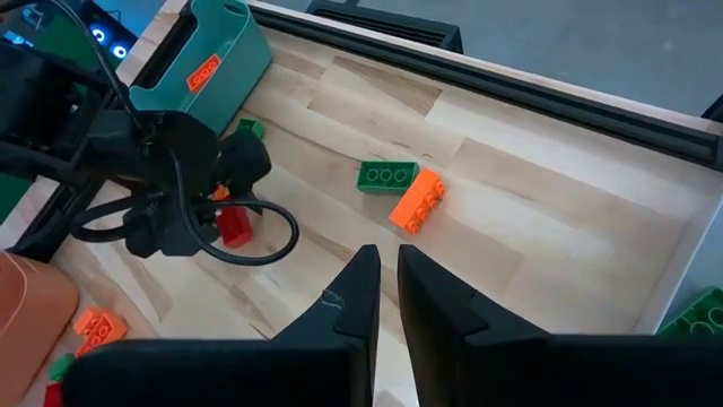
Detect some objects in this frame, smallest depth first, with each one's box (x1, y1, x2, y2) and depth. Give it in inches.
1. orange toy brick: [389, 168, 445, 234], 14.4 in
2. green toy brick: [357, 161, 419, 194], 16.0 in
3. green toy brick: [49, 354, 76, 382], 18.6 in
4. orange toy brick: [73, 308, 128, 356], 18.9 in
5. pink plastic bin: [0, 253, 79, 407], 19.1 in
6. teal plastic bin: [130, 0, 272, 136], 23.2 in

